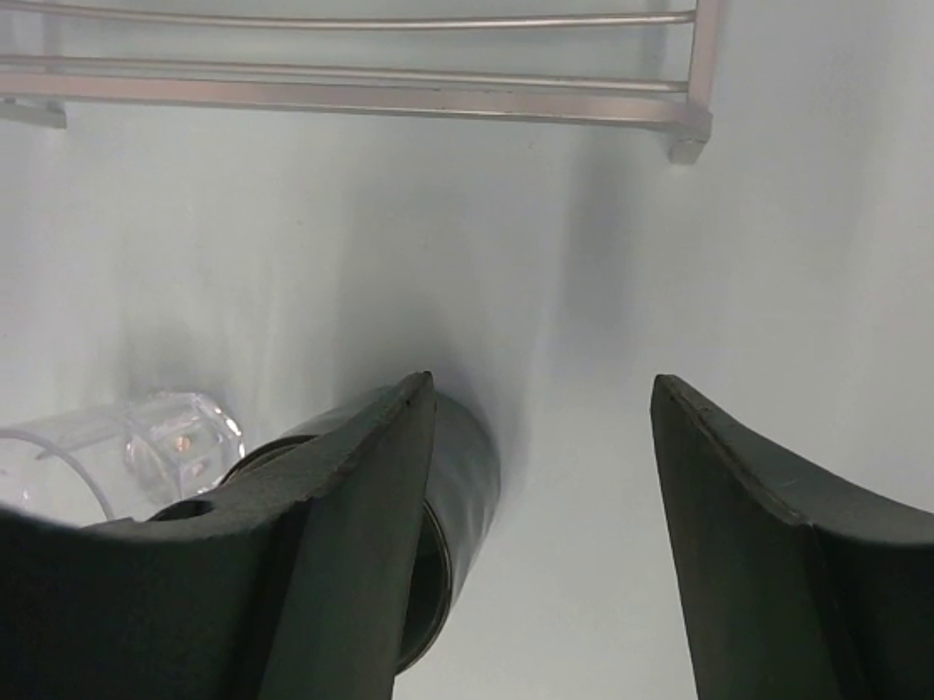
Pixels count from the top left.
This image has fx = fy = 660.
- distance from fingertips to the dish rack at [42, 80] (metres): 0.191
